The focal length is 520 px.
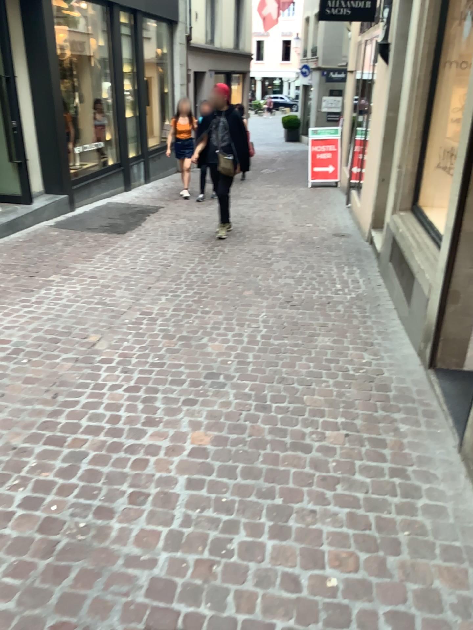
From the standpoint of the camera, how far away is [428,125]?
4.48 meters

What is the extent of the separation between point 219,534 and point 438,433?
1.21 m

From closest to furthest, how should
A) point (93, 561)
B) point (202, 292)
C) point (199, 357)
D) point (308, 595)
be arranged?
1. point (308, 595)
2. point (93, 561)
3. point (199, 357)
4. point (202, 292)

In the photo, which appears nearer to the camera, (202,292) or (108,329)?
(108,329)

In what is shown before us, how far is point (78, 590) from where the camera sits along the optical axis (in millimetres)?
1696

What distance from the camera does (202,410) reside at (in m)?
2.73

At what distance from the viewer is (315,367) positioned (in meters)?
3.20

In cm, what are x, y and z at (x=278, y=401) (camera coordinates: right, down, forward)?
(23, 50, 282)

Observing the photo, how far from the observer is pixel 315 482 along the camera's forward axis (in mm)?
2193

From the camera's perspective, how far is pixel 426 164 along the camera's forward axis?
4.58 meters

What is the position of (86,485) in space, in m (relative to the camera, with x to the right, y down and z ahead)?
(-0.62, 0.74, 2.18)

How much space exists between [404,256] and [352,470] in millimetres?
2325

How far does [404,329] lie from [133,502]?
2.35 meters

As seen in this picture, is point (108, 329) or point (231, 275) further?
point (231, 275)

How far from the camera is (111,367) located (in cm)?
319

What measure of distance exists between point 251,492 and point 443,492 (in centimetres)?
78

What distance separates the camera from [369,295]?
4.44m

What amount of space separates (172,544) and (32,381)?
5.03 ft

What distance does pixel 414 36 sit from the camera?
13.6 feet

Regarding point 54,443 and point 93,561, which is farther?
point 54,443

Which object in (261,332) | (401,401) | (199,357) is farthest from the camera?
(261,332)

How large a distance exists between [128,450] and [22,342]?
1.50 metres

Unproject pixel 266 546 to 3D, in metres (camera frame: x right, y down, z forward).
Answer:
(0.11, 0.86, 1.87)
